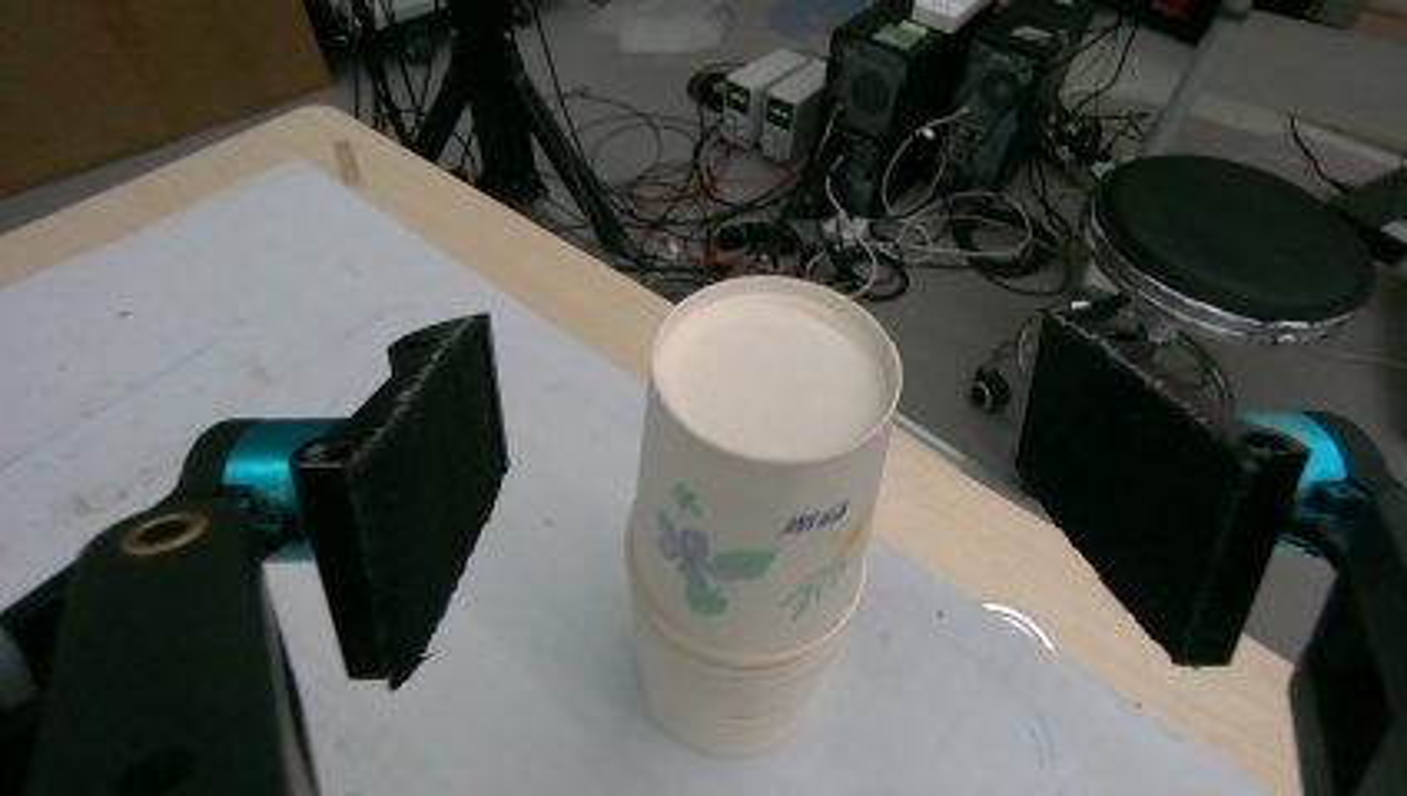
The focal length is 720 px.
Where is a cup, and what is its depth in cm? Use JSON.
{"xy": [774, 359], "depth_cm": 17.2}
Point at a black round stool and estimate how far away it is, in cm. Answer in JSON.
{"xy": [1229, 257], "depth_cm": 81.9}
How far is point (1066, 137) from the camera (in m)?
1.664
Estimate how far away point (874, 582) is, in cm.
32.6
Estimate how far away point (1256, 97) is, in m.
1.332
